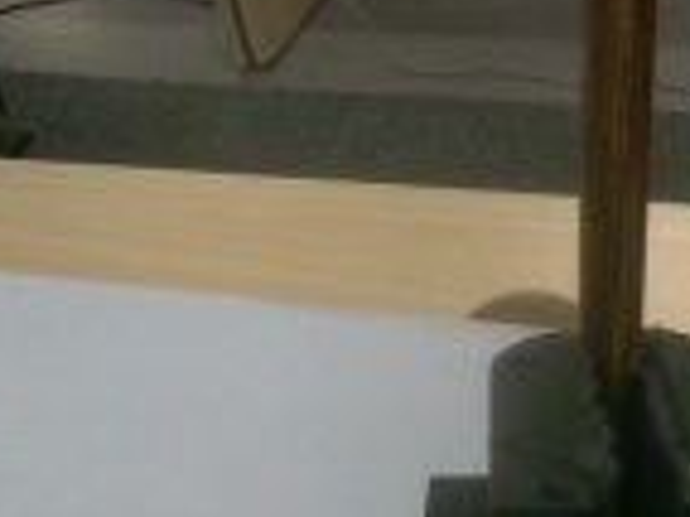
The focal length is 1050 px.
Q1. how far is point (161, 79) from point (455, 181) in real life
Reply in plain English.
A1. Around 646 mm, point to point.

Q2. Is point (2, 379) at a shallower depth than point (272, 26)?
A2. Yes

Q3. Now find how far point (118, 335) is from point (2, 379). Reply in plain English.
A3. ~41 mm

Q4. Check whether the distance from the camera to point (248, 364) is below 200 mm.
A4. No

Q5. For point (518, 316) and point (455, 181), whose distance to the camera is larger? Reply in plain English.
A5. Point (455, 181) is further.

Q6. Guess how far point (118, 335) is from the lens. Reply in plain English.
A6. That's 388 mm.

Q7. How far would I have to move to get from point (518, 316) to point (272, 26) in a straight line? Reply in plain English.
A7. Roughly 1616 mm in a straight line.

